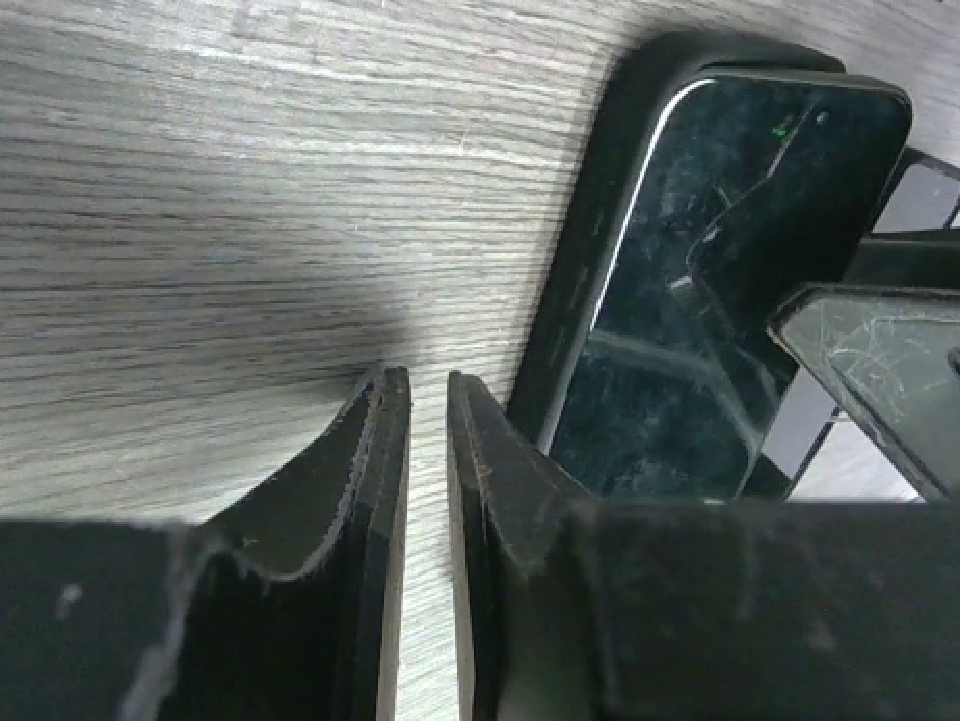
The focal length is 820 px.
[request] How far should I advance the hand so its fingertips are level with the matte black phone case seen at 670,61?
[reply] Approx. 4.4 centimetres
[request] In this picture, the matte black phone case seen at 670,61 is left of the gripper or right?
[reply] Right
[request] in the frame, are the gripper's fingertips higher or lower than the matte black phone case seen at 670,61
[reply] Lower
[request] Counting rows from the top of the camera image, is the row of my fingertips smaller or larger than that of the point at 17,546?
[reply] Smaller
